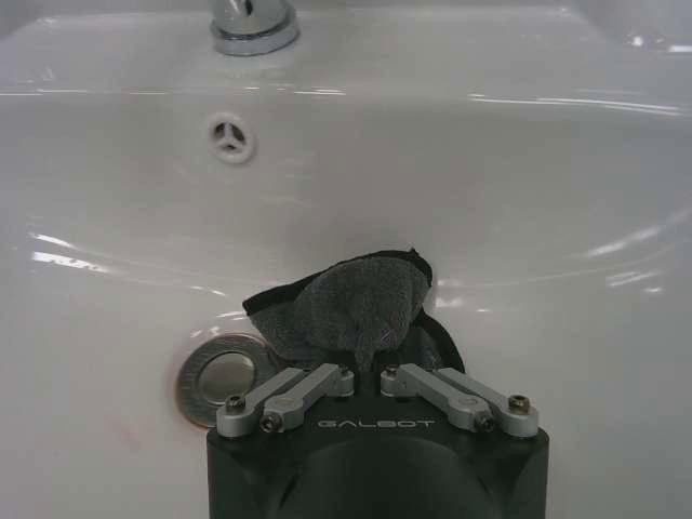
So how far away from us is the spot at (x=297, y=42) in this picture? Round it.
24 cm

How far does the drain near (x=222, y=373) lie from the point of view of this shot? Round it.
25 cm

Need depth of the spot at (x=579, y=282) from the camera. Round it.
23 cm

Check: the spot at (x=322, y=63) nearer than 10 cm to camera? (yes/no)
No

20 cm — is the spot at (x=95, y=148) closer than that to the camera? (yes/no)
No

